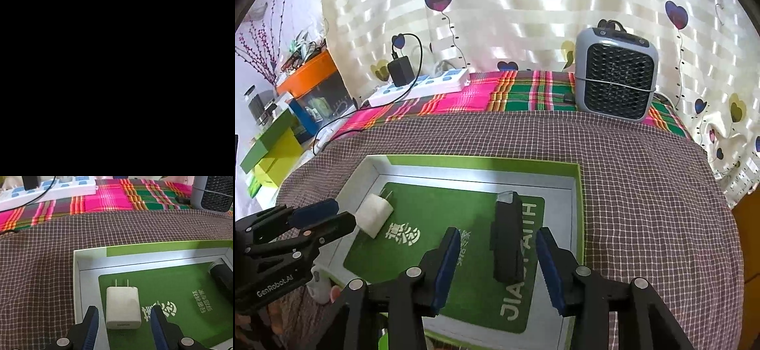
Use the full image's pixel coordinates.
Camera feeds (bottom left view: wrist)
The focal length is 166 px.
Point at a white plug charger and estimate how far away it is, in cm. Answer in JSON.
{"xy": [123, 308], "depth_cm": 15.0}
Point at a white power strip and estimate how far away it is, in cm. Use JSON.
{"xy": [63, 191], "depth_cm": 32.1}
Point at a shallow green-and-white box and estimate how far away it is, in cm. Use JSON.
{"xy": [151, 253], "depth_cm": 20.4}
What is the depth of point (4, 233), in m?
0.212
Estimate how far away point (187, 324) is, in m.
0.163
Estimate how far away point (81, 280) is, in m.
0.191
